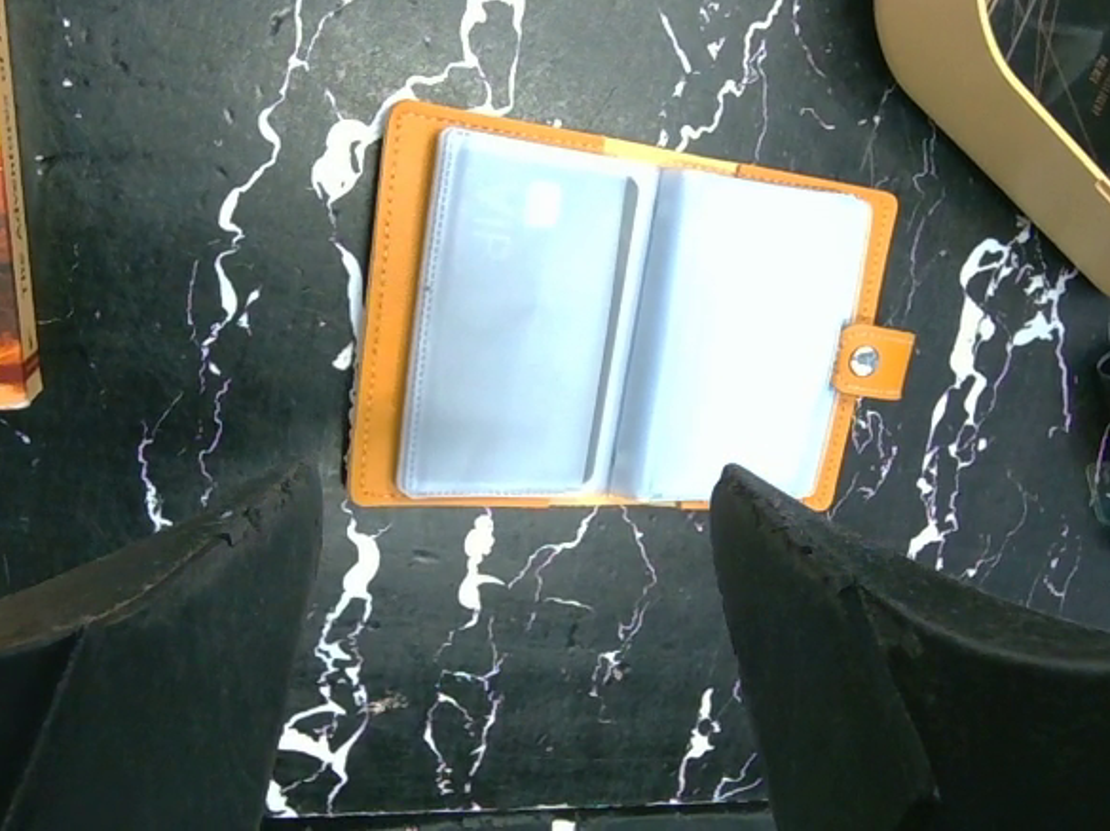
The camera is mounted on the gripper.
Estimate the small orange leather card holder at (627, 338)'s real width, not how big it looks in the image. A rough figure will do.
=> 101 mm.
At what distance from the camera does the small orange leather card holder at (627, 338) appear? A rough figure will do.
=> 228 mm.
